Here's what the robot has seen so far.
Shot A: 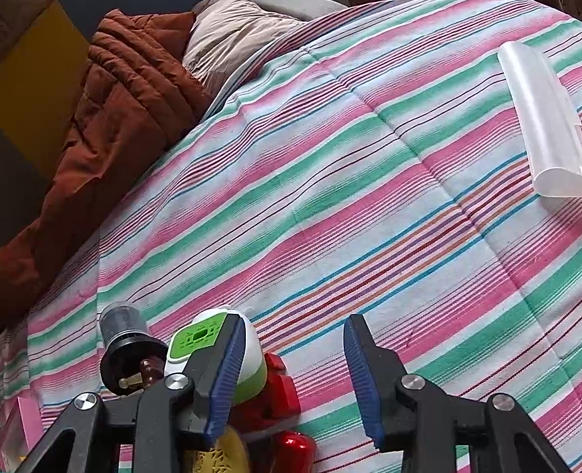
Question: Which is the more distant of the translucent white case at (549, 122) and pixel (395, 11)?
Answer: pixel (395, 11)

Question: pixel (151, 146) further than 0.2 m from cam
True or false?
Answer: true

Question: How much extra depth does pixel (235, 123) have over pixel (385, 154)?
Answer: 0.092 m

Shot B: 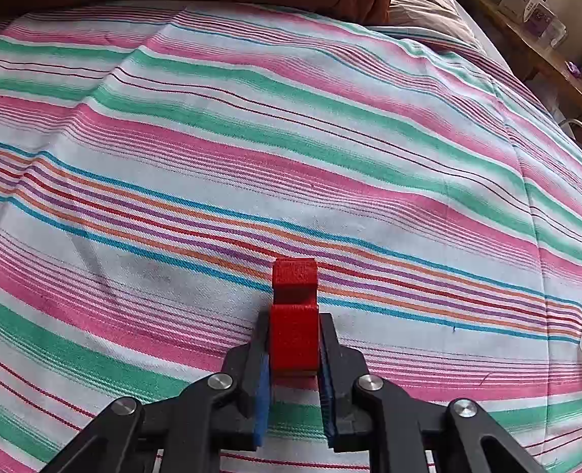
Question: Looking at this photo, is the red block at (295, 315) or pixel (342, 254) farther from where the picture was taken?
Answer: pixel (342, 254)

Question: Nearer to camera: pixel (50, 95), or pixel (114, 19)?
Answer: pixel (50, 95)

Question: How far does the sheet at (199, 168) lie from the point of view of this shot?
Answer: 0.147 m

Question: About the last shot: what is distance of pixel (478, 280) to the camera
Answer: 0.156 m

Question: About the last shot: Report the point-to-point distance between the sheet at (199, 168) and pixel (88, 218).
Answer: 0.060 m

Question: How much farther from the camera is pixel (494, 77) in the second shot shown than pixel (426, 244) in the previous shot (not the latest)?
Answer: 0.124 m

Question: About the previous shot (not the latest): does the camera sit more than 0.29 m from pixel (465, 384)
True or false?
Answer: false

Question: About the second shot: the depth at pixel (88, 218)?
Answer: 0.122 m

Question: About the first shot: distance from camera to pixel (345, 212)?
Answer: 0.213 m

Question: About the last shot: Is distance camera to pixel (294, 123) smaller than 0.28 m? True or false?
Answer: true

